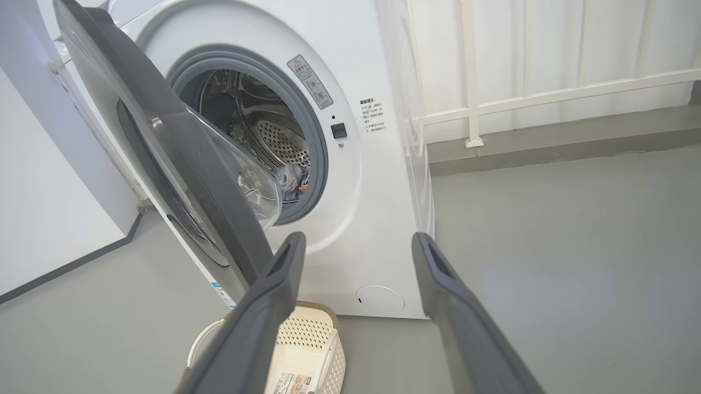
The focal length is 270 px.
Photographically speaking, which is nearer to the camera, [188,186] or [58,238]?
[188,186]

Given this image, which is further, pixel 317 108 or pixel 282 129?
pixel 282 129

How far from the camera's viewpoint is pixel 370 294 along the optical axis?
54.3 centimetres

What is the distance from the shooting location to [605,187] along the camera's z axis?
2.589 feet

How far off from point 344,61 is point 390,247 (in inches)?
11.71

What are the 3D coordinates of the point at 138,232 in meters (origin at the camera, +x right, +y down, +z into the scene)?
(-1.188, 0.202, 1.463)

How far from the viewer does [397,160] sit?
0.379 meters

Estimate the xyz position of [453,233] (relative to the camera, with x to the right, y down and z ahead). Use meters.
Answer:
(0.299, 0.110, 0.780)

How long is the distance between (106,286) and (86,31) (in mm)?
1274

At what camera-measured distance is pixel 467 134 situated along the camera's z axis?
1095mm

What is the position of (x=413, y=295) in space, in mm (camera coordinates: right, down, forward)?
(119, 190, 512)

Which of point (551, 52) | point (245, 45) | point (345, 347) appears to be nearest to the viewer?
point (245, 45)

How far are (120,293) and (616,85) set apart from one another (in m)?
1.939

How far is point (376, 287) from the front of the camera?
525mm

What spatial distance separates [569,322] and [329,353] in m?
0.444

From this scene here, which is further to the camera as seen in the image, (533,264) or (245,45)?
(533,264)

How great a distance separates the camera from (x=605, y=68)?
2.902 ft

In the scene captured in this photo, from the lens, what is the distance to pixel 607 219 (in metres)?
0.677

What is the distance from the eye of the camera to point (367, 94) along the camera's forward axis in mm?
345

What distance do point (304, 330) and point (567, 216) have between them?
0.747 m

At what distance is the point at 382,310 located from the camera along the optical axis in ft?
1.839

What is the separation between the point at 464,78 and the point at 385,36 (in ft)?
2.685

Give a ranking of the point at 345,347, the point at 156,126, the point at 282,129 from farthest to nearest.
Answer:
the point at 282,129 > the point at 345,347 > the point at 156,126
